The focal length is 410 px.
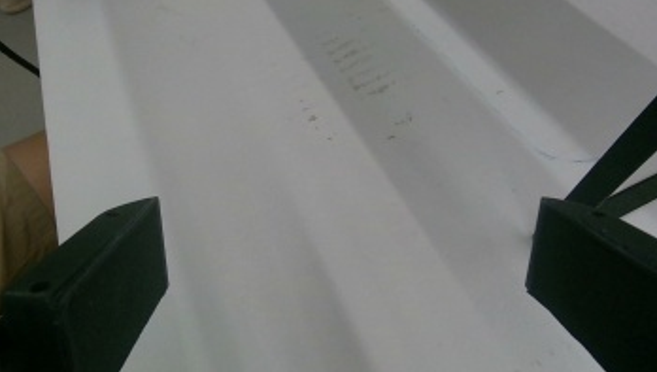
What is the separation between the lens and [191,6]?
1.505ft

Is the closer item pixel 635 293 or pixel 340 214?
pixel 635 293

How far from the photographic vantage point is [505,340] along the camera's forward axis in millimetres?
258

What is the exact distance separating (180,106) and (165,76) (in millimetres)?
48

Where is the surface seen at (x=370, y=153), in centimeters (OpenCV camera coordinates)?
(3.4, -2.6, 33.9)

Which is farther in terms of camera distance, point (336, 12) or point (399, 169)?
point (336, 12)

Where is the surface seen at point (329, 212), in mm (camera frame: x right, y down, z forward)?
(0, 20, 312)

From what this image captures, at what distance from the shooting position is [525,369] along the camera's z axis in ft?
0.82

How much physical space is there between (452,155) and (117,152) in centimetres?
28.4

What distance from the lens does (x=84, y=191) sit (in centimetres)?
33.0

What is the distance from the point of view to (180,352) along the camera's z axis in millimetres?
260

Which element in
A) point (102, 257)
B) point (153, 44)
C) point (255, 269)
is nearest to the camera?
point (102, 257)

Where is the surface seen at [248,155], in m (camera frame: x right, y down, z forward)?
(-0.068, -0.025, 0.343)

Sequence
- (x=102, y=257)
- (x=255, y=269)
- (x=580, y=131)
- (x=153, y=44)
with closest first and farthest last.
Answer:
(x=102, y=257), (x=255, y=269), (x=580, y=131), (x=153, y=44)

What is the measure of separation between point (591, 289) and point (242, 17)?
43.9 centimetres

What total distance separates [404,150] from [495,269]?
0.11m

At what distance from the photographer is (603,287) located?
7.8 cm

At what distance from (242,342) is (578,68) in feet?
1.20

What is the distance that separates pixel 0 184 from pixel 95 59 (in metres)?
0.29

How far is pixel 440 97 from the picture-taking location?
14.49 inches

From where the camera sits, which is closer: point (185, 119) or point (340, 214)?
point (340, 214)

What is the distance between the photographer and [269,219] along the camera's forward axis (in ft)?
1.02

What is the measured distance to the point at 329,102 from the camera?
1.216 ft
